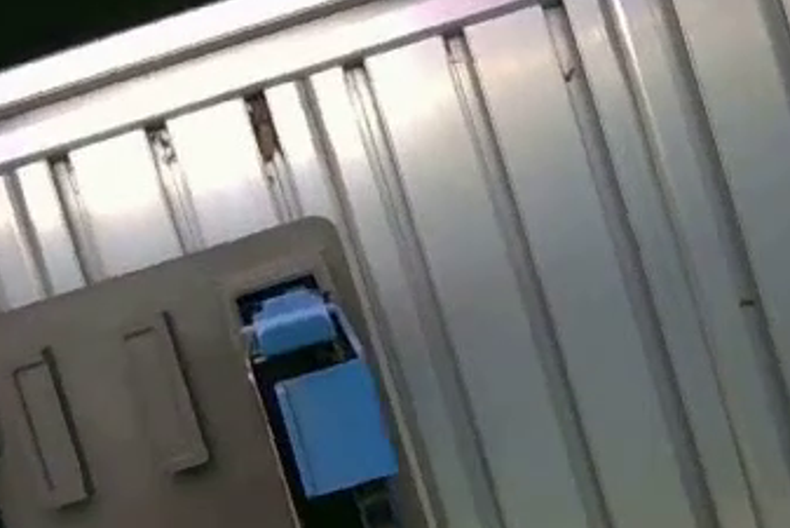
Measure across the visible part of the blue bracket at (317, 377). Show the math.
Real size ≈ 4.5 cm
Opposite edges: (286, 291), (357, 484)
Apparent size = √((357 − 286)² + (484 − 291)²) = 206 px
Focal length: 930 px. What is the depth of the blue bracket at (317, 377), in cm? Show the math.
Depth = focal length × real size ÷ apparent size = 930 × 4.5 ÷ 206 = 20.3 cm
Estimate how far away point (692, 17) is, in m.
0.354
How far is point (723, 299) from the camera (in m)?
0.357
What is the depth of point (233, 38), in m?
0.360
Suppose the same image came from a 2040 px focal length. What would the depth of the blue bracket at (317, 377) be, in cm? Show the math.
Depth = focal length × real size ÷ apparent size = 2040 × 4.5 ÷ 206 = 44.6 cm
